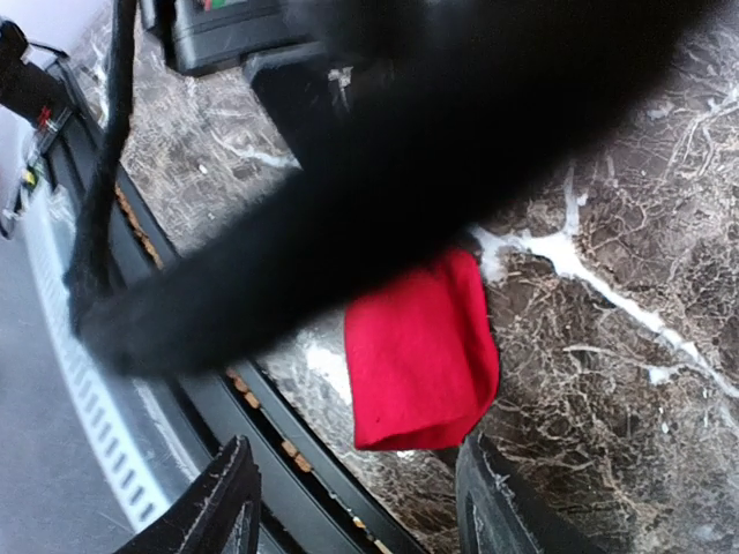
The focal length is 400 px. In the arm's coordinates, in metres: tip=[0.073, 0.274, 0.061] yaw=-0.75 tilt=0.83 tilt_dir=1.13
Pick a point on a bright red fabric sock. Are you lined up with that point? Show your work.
Bright red fabric sock: pixel (422, 352)
Spot straight below the gripper: (387, 406)
Offset right in the image ≈ 0.008 m
Offset up in the image ≈ 0.014 m
Image right, in the arm's axes = (cos(yaw), sin(yaw)) = (cos(-0.75), sin(-0.75)) = (0.732, -0.682)
Image up, in the arm's axes = (-sin(yaw), cos(yaw)) = (0.682, 0.732)
Move = offset right × image right + offset up × image up = 0.008 × (0.732, -0.682) + 0.014 × (0.682, 0.732) = (0.015, 0.005) m
Goal = tip + move = (0.073, 0.274) + (0.015, 0.005) = (0.088, 0.279) m
Length of the move = √(0.015² + 0.005²) = 0.016 m
Lined up (within 0.02 m)? 0.016 < 0.02, so yes
